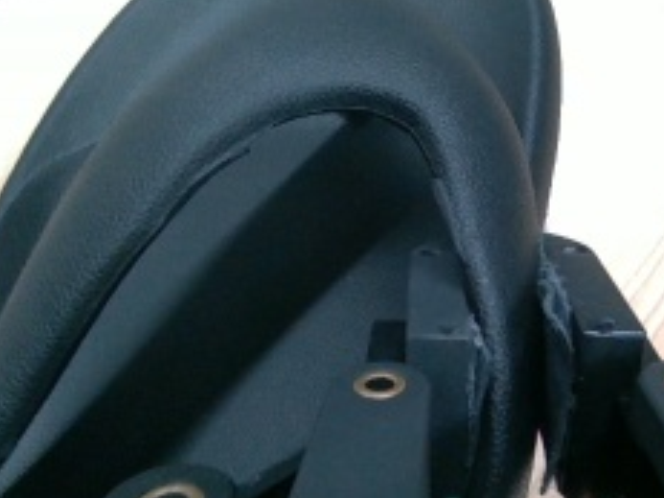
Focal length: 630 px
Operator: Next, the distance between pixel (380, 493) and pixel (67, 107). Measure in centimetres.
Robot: 16.6cm
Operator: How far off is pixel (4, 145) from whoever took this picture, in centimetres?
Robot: 19.2cm
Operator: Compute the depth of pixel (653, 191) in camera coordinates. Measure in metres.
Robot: 0.183m
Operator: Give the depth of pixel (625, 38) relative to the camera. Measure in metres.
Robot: 0.205m
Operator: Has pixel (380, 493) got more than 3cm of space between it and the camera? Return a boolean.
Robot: true
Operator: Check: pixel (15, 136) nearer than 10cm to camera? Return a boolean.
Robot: false
